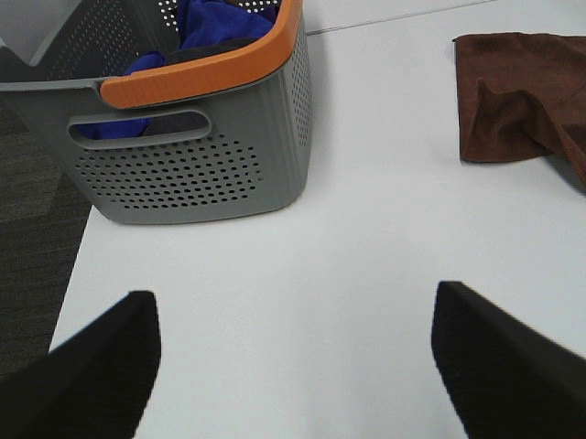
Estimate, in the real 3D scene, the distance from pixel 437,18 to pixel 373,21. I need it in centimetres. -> about 9.3 centimetres
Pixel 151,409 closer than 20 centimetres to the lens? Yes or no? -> no
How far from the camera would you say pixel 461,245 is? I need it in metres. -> about 0.414 metres
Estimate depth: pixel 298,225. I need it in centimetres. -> about 46.0 centimetres
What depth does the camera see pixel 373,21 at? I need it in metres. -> about 0.694 metres
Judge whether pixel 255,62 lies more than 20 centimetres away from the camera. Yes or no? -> yes
